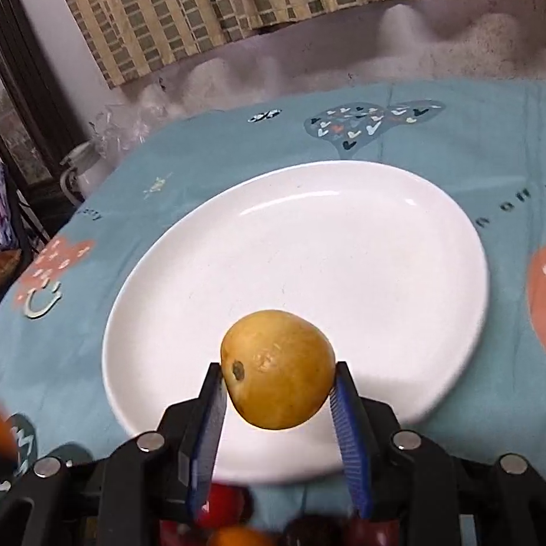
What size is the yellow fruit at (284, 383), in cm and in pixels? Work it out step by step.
True size: about 3.8 cm
Endpoints: (260, 310), (298, 425)
Size in the image = sqrt((298 - 260)^2 + (425 - 310)^2) = 121 px
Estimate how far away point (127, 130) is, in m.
1.016
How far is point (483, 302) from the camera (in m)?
0.156
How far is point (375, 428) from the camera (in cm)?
8.5
